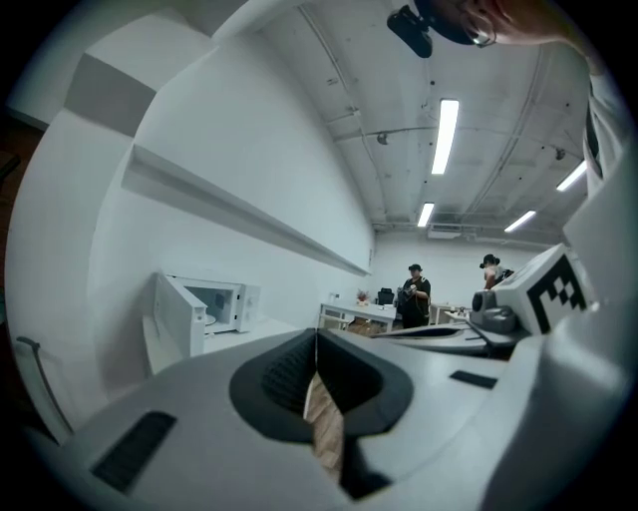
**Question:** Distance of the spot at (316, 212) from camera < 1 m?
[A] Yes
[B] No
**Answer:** B

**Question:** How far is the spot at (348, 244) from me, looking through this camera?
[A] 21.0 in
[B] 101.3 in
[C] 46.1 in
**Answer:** B

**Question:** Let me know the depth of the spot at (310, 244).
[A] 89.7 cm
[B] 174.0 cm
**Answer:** B

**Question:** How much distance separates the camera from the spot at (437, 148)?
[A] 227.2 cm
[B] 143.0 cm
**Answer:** B

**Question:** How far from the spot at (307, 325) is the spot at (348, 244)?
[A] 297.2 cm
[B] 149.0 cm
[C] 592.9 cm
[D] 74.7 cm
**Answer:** B

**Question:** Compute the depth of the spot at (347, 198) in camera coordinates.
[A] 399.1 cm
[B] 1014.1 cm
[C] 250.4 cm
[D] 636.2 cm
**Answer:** C

